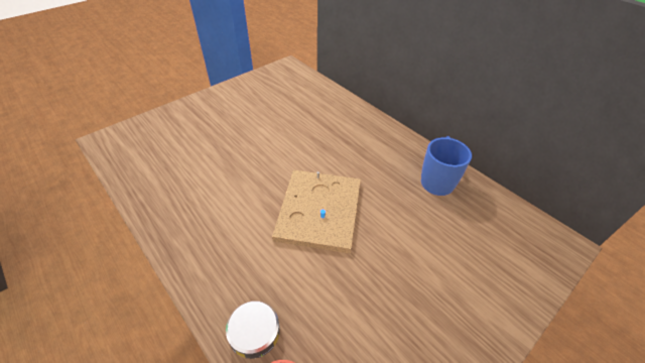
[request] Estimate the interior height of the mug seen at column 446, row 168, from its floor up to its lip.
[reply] 10.0 centimetres.
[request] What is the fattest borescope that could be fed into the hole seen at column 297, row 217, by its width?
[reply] 3.1 centimetres.
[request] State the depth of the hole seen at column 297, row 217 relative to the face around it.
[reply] 0.5 centimetres.
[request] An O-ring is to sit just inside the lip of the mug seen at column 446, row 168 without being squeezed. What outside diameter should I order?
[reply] 8.4 centimetres.
